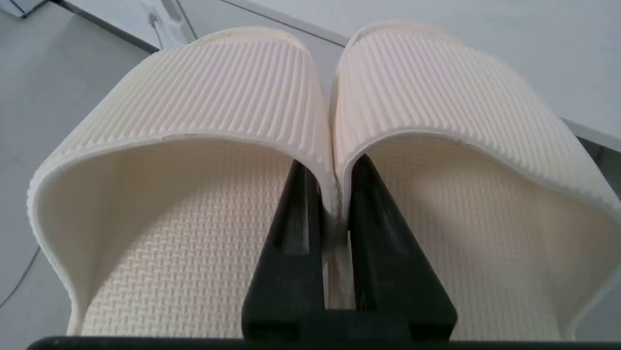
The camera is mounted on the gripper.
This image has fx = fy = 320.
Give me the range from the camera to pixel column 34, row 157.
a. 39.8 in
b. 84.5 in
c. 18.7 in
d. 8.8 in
a. 39.8 in
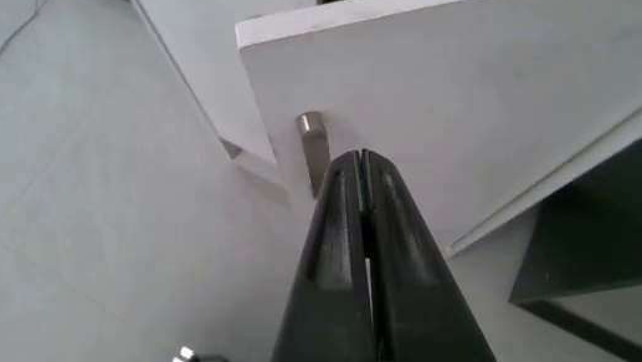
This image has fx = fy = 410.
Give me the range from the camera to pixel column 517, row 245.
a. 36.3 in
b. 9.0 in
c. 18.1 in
a. 36.3 in
